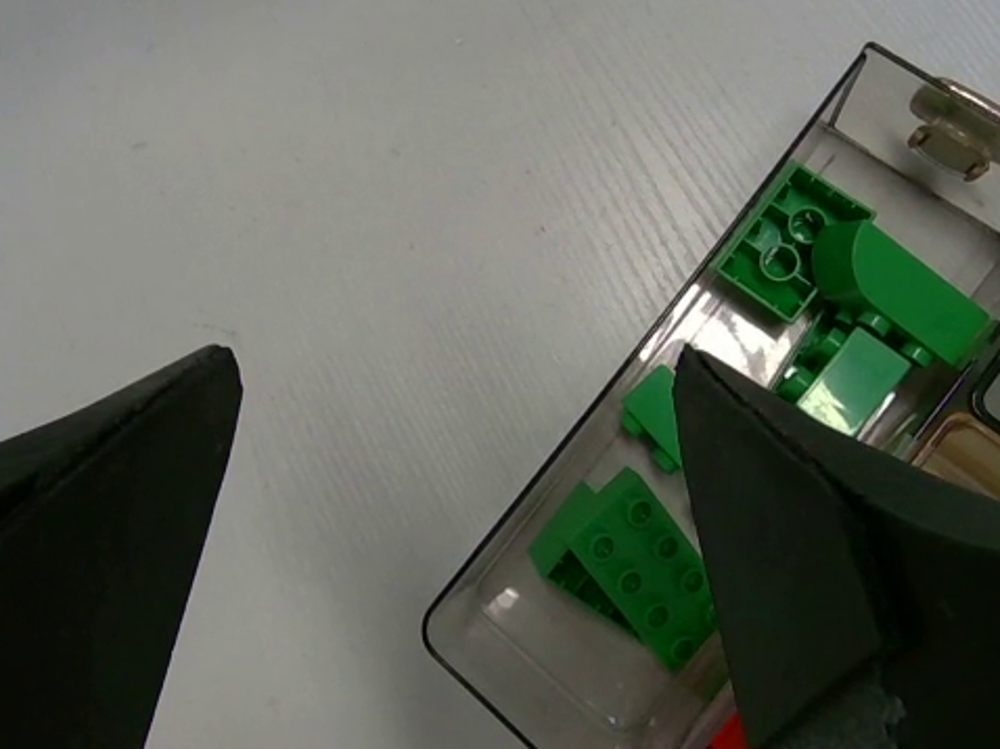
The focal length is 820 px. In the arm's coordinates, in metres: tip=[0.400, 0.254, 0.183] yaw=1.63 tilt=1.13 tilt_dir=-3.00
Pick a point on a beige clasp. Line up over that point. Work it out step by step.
Beige clasp: at (967, 130)
Where the gripper would land: (554, 425)
Offset right in the picture ≈ 0.136 m
Offset up in the picture ≈ 0.087 m
Picture right, in the arm's axes = (cos(yaw), sin(yaw)) = (cos(1.63), sin(1.63)) = (-0.059, 0.998)
Picture up, in the arm's axes = (-sin(yaw), cos(yaw)) = (-0.998, -0.059)
Move = offset right · picture right + offset up · picture up = 0.136 · (-0.059, 0.998) + 0.087 · (-0.998, -0.059) = (-0.095, 0.131) m
Goal = tip + move = (0.400, 0.254) + (-0.095, 0.131) = (0.305, 0.385) m
Length of the move = √((-0.095)² + 0.131²) = 0.162 m
Already lined up (within 0.02 m)? 0.162 ≥ 0.02, so no
